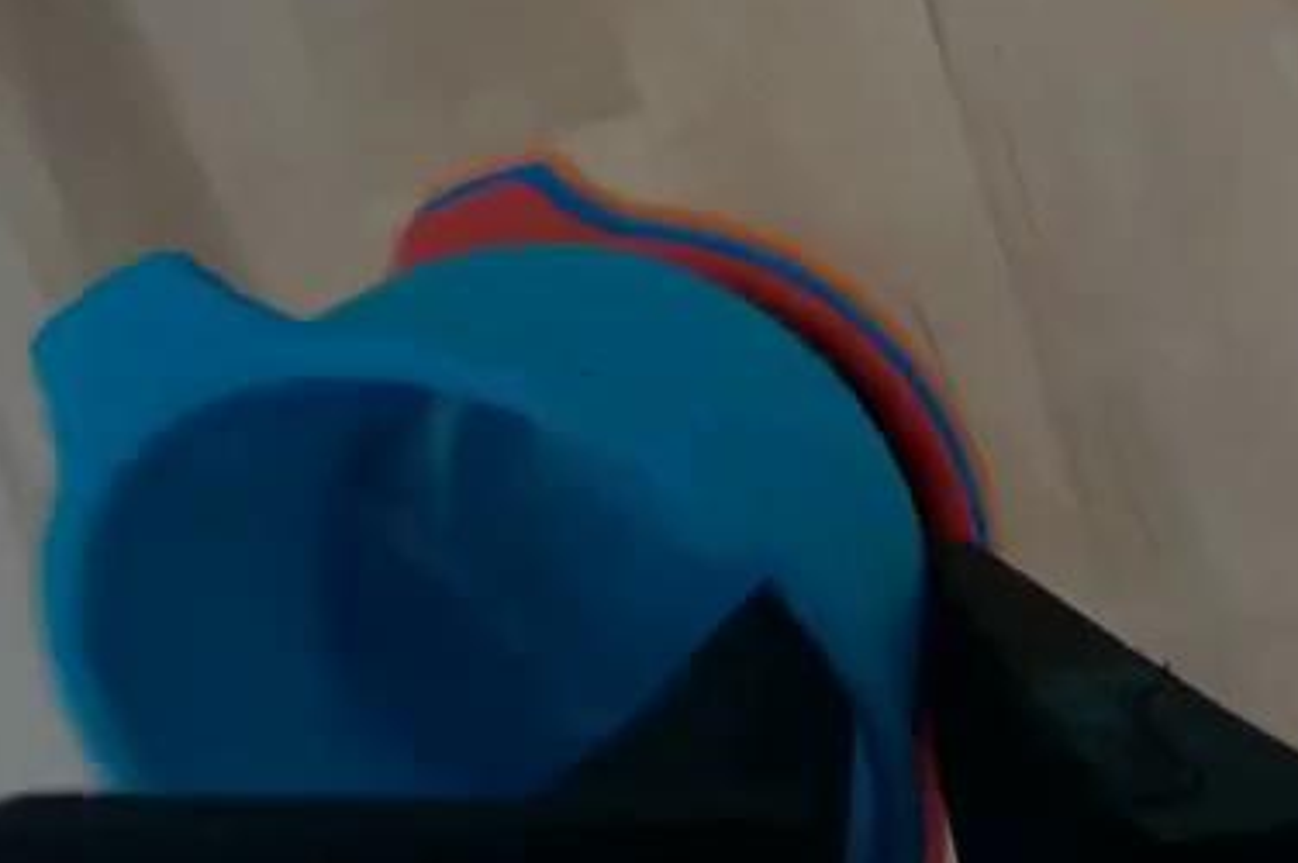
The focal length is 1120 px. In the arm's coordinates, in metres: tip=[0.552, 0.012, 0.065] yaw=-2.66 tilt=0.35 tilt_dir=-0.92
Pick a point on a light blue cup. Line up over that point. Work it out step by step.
Light blue cup: at (429, 505)
Spot straight below the gripper: (902, 523)
Error right in the image ≈ -0.051 m
Error up in the image ≈ 0.008 m
Image right, in the arm's axes = (cos(yaw), sin(yaw)) = (cos(-2.66), sin(-2.66)) = (-0.886, -0.463)
Image up, in the arm's axes = (-sin(yaw), cos(yaw)) = (0.463, -0.886)
Move = error right × image right + error up × image up = -0.051 × (-0.886, -0.463) + 0.008 × (0.463, -0.886) = (0.049, 0.017) m
Target = tip + move = (0.552, 0.012) + (0.049, 0.017) = (0.601, 0.029) m
Length of the move = √(0.049² + 0.017²) = 0.052 m
Lined up before moving (within 0.02 m)? 0.052 ≥ 0.02, so no
